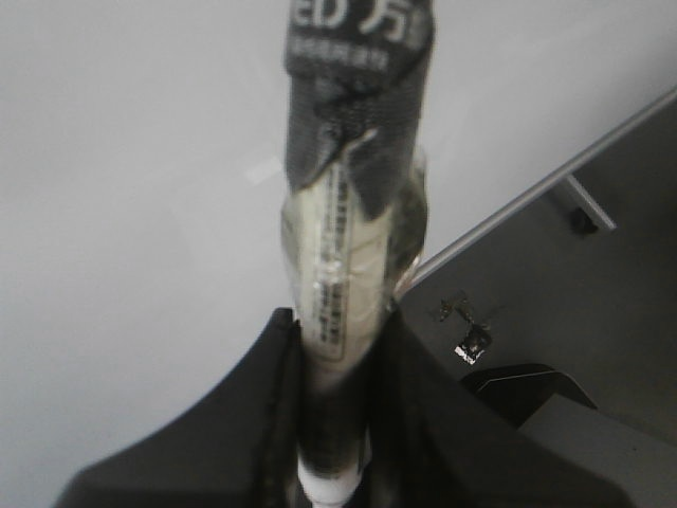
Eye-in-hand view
Q: distance the spot at pixel (8, 414) and the spot at pixel (492, 304)
Measure in centimeters. Digits only.
A: 106.8
Q: If I'm looking through this camera, how far away is the spot at pixel (344, 138)? Measure in centimeters. Digits only.
A: 7.8
Q: Give the depth of the spot at pixel (246, 40) relative to the camera. Measure in centimeters. Digits only.
A: 26.1
Q: Range to the spot at pixel (144, 34)? Measure in centimeters. Digits only.
A: 23.2
Q: How much distance separates the camera from the spot at pixel (520, 350)? Measure in centimeters. Digits only.
A: 118.0
Q: the depth at the spot at pixel (8, 414)? Measure in centimeters. Digits only.
A: 28.9
